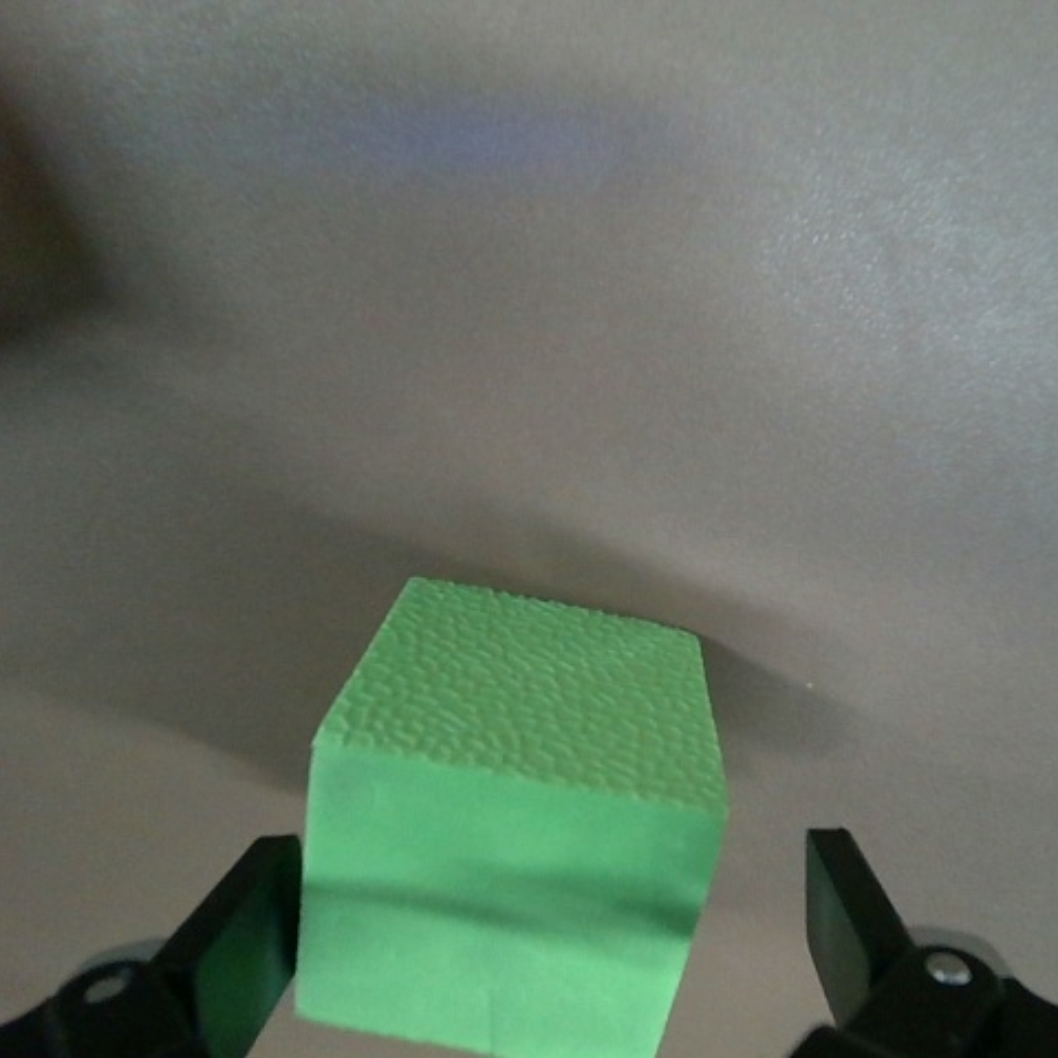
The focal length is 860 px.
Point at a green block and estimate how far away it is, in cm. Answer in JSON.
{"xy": [516, 783], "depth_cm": 12.2}
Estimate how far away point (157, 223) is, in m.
0.153
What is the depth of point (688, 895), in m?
0.126
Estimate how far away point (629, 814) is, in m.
0.123
